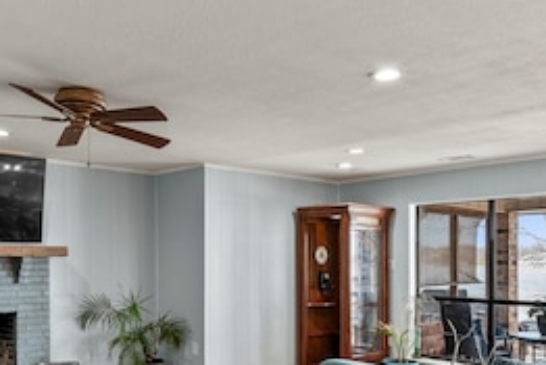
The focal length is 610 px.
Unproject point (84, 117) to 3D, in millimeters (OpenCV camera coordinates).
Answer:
(-1121, -373, 3579)

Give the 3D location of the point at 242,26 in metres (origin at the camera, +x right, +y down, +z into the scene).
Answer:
(-0.14, -0.66, 2.68)

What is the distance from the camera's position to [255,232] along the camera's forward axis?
6.82 m

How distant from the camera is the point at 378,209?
7217 mm

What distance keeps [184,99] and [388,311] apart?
4.44 metres

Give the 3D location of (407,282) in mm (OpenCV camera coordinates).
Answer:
(1543, 1187, 7203)

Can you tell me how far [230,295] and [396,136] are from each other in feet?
8.47

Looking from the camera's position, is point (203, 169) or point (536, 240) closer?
point (203, 169)

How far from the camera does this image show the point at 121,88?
11.6 feet

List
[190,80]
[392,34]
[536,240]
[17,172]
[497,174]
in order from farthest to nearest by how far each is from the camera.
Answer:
[536,240]
[497,174]
[17,172]
[190,80]
[392,34]

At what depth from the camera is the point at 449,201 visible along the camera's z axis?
6.91 m

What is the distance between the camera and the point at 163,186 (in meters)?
6.91

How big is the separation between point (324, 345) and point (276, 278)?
3.58 ft

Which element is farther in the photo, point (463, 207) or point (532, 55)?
point (463, 207)

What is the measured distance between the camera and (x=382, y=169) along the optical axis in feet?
23.0

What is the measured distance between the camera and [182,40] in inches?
111

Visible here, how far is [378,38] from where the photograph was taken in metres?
2.86

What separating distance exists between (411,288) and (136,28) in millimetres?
5385

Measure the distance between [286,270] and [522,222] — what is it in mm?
3039

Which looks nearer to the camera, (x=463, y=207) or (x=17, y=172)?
(x=17, y=172)

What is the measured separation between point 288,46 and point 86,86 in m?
1.25

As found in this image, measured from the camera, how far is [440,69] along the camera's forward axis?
334 cm

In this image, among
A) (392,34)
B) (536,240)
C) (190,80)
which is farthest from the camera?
(536,240)
